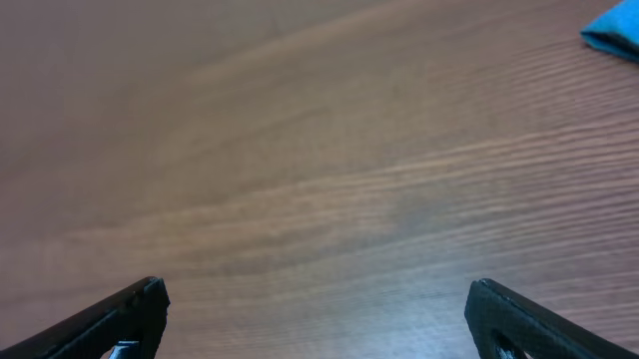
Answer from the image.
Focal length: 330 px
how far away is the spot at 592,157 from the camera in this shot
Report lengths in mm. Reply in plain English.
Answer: Seen from the camera, the spot at 592,157 lies at a depth of 240 mm.
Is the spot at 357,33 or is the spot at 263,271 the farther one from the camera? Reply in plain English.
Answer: Comparing how far the spot at 357,33 and the spot at 263,271 are from the camera, the farther is the spot at 357,33.
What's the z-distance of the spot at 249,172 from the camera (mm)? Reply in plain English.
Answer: The spot at 249,172 appears at a camera distance of 360 mm.
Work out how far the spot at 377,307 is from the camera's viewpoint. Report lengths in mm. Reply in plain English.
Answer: The z-distance from the camera to the spot at 377,307 is 219 mm.
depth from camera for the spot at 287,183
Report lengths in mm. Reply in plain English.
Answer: Measured from the camera, the spot at 287,183 is 327 mm away.
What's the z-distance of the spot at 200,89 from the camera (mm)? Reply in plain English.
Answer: Relative to the camera, the spot at 200,89 sits at a depth of 551 mm.
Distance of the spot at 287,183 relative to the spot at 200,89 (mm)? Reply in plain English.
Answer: distance from the spot at 200,89 to the spot at 287,183 is roughly 322 mm
